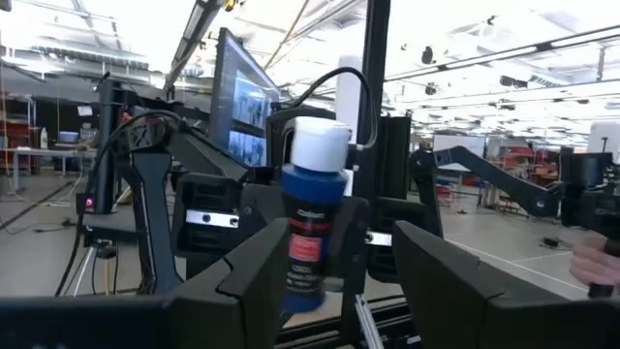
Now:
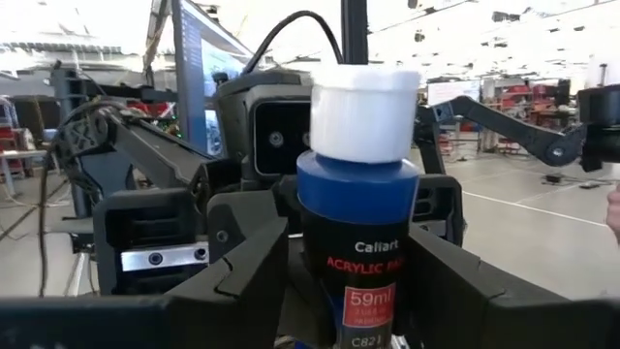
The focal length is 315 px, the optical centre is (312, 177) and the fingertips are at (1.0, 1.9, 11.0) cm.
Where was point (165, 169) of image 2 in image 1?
[211, 169]
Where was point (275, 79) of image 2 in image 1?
[320, 114]
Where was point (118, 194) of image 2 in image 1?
[192, 173]
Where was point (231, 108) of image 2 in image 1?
[280, 129]
